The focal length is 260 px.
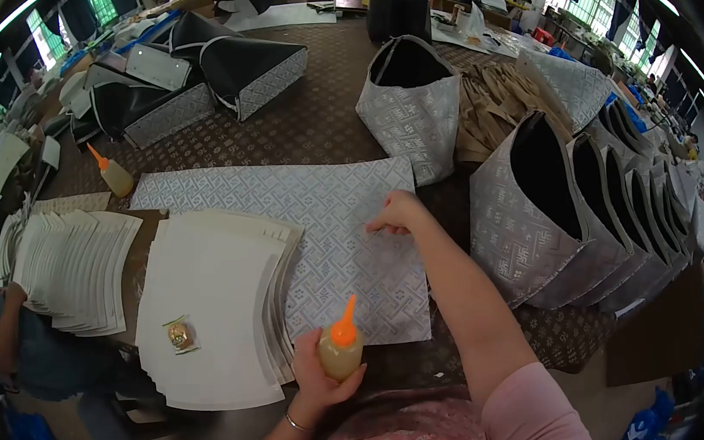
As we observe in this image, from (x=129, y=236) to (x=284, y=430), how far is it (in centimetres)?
51.8

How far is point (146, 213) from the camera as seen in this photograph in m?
0.471

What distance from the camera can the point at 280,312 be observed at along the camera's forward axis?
0.407 m

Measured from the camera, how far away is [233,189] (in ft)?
1.708

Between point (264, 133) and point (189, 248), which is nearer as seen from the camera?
point (189, 248)

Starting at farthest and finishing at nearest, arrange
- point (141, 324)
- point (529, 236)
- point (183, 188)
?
point (183, 188) → point (141, 324) → point (529, 236)

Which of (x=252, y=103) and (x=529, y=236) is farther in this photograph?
(x=252, y=103)

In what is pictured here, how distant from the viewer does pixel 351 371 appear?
0.320 m

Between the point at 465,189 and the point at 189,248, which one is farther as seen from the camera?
the point at 465,189

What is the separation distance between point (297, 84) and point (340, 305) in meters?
0.639

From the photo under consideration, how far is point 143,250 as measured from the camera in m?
0.430

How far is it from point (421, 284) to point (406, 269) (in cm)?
3.9

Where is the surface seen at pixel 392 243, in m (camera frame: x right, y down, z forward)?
(0.074, 0.043, 0.479)

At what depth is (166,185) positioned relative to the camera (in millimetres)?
524

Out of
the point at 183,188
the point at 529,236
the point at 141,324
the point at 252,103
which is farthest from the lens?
the point at 252,103

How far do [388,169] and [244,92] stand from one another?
0.391 metres

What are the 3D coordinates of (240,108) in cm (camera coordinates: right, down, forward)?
(-27.3, -27.6, 56.5)

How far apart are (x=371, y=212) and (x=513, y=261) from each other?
27.7cm

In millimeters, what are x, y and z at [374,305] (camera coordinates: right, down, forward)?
(38, 143, 424)

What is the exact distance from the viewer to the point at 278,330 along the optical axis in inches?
15.19

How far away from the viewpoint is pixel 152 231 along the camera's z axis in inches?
17.79

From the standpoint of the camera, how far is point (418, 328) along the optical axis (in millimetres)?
385

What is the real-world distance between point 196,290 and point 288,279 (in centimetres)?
16.4
